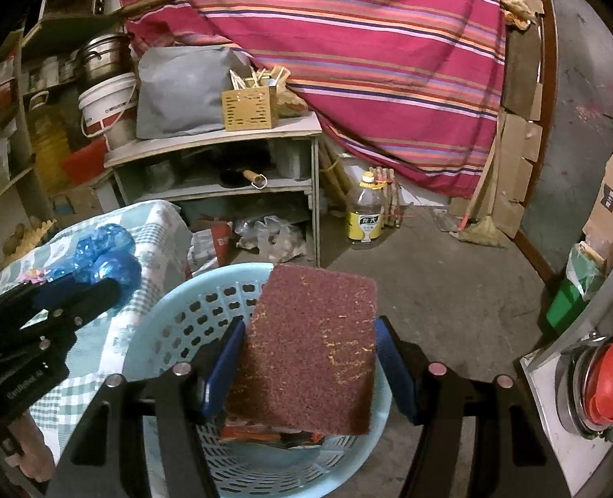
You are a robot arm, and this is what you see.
Input: how far past the point at <305, 140> is the point at <204, 246>, depth-wise
Output: by 23.4 centimetres
Input: Does the camera see the point at <412, 224> from a shorter distance than the point at <461, 112>? (yes/no)
Output: no
Input: How far is the point at <160, 229> from me, looking through this camera?
Output: The depth is 41.0 centimetres.
Input: What is the Euclidean distance between the point at <305, 140> and the point at <461, 112>?
Output: Roughly 83.8 centimetres.
Input: Check whether the distance from the camera to the point at <482, 190> exceeds 300 centimetres. (yes/no)
Output: no
